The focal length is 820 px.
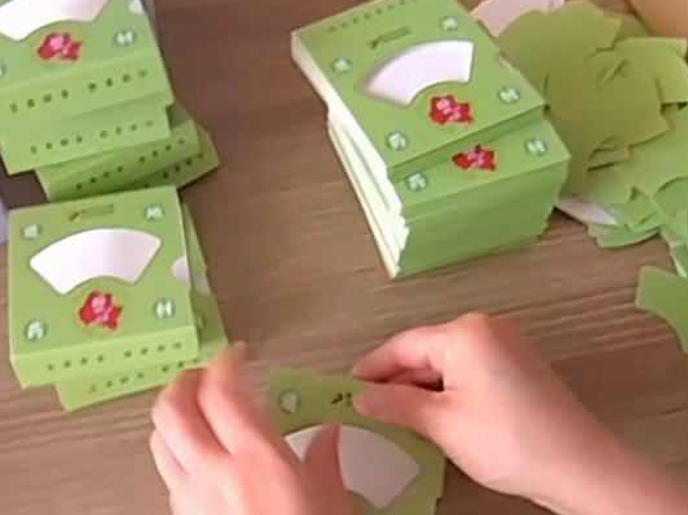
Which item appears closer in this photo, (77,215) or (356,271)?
(77,215)

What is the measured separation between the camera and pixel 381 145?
0.409 m

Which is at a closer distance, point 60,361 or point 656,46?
point 60,361

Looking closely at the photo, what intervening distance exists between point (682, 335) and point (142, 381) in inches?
11.52

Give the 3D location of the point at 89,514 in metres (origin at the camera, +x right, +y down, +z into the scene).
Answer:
(-0.125, 0.126, 0.387)

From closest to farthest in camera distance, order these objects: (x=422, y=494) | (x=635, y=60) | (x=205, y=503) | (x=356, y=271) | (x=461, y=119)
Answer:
(x=205, y=503) < (x=422, y=494) < (x=461, y=119) < (x=356, y=271) < (x=635, y=60)

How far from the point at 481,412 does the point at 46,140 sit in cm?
26.2

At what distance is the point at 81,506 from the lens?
38.9 centimetres

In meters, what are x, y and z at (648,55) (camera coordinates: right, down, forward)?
(0.184, -0.122, 0.525)

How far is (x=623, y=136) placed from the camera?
1.626 ft

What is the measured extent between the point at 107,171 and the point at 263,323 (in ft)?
0.397

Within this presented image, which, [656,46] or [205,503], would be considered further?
[656,46]

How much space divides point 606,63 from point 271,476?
0.346 m

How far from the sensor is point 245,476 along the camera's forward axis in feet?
1.049

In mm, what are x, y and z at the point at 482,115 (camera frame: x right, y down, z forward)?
(68, -70, 419)

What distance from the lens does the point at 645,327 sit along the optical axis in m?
0.460

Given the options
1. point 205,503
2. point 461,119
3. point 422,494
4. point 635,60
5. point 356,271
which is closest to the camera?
point 205,503

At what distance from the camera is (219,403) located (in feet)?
1.085

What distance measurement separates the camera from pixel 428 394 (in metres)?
0.378

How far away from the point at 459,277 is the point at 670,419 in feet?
0.425

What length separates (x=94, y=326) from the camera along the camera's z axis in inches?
15.29

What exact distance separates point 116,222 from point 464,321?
187 millimetres

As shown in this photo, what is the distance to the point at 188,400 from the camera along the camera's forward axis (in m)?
0.335
